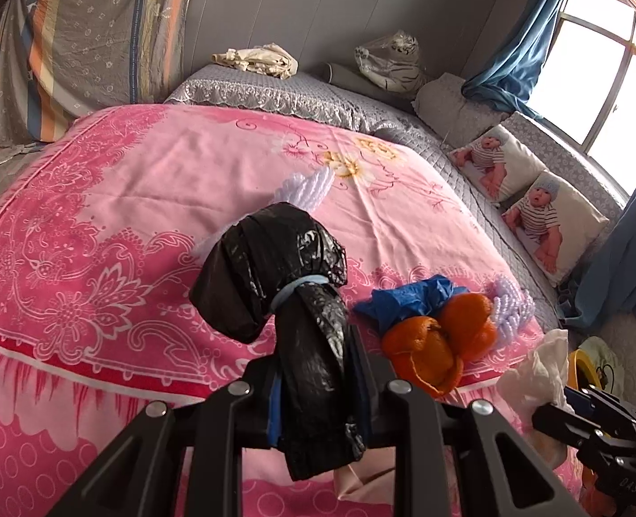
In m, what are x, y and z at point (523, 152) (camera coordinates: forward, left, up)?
(0.950, -0.963, 0.509)

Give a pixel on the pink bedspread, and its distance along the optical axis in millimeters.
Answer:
(138,179), 233 millimeters

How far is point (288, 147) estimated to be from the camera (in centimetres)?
36.8

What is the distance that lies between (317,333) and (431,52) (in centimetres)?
249.6

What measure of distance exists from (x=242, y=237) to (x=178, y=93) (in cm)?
119.2

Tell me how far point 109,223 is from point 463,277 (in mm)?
358

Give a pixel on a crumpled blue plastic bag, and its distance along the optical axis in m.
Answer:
(406, 300), 0.183 m

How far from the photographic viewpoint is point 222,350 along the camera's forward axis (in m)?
0.153

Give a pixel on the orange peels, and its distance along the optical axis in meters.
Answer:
(442,345), 0.171 meters

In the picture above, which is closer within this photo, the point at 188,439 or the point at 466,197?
the point at 188,439

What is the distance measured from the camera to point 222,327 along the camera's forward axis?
11.4 cm

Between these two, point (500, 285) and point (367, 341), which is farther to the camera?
point (500, 285)

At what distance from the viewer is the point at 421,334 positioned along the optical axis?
0.165m

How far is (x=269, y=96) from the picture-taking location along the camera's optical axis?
1.041 m

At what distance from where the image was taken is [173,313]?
15.9 cm

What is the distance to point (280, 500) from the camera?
0.098m

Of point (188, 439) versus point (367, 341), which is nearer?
point (188, 439)

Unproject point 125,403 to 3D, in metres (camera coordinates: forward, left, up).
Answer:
(0.107, 0.106, -0.078)

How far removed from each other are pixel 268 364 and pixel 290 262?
4.3 centimetres

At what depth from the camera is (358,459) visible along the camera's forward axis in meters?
0.077
